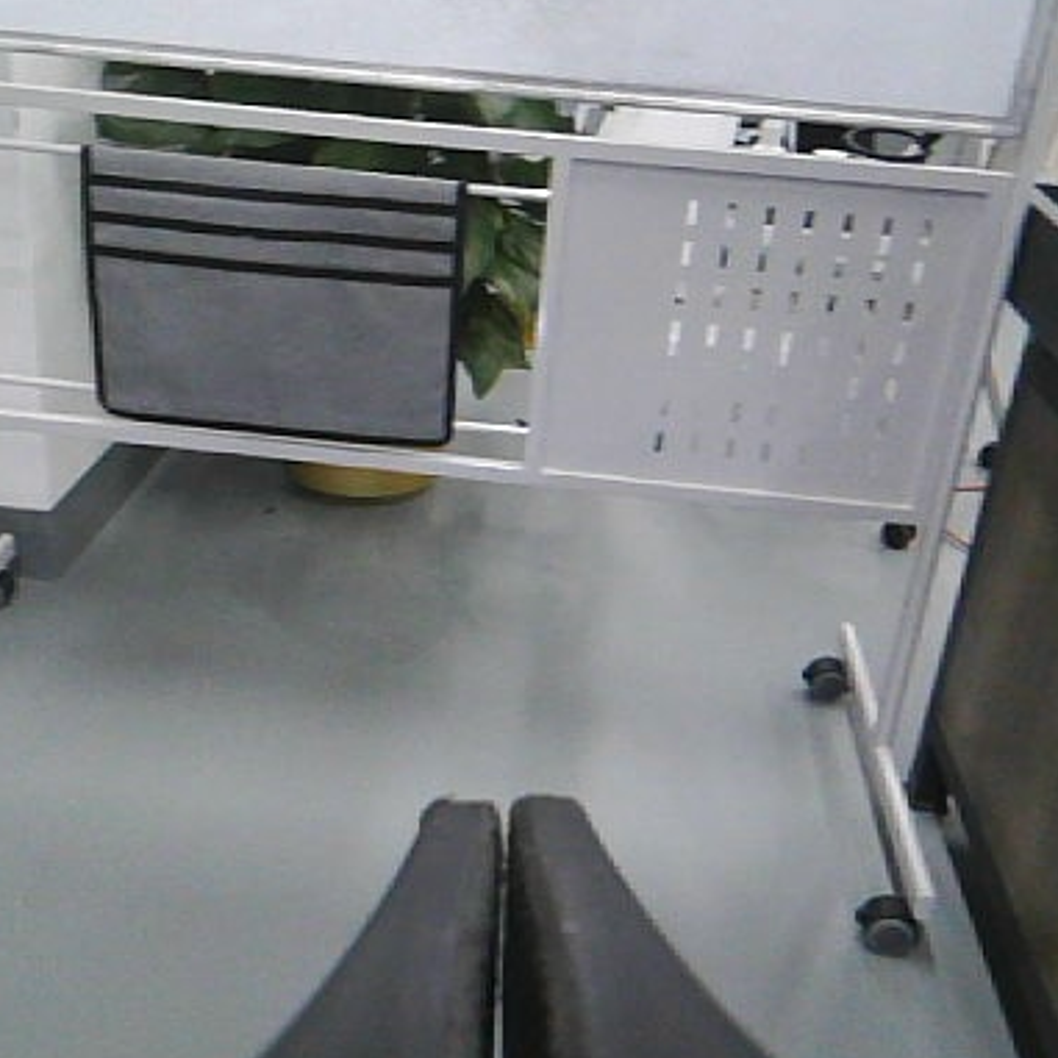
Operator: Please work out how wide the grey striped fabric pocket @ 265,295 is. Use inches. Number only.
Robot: 15.5
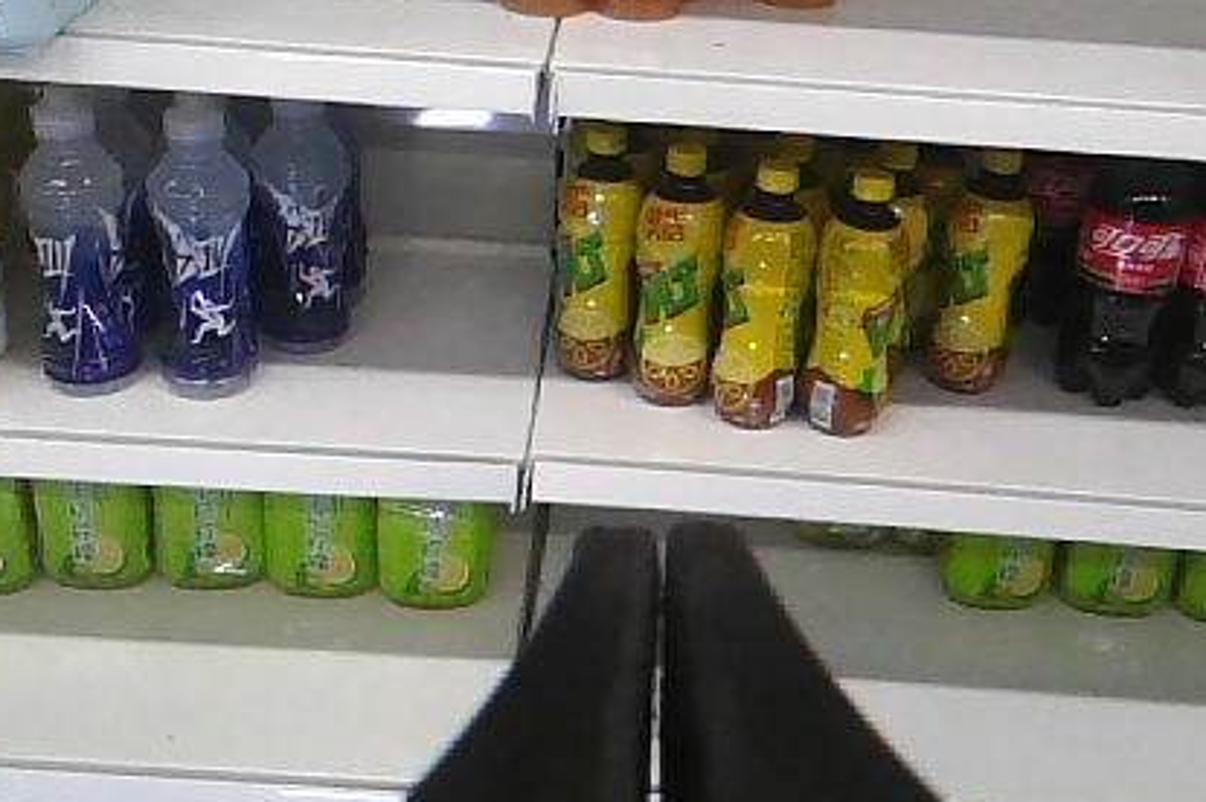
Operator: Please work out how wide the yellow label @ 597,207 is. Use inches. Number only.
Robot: 2.2
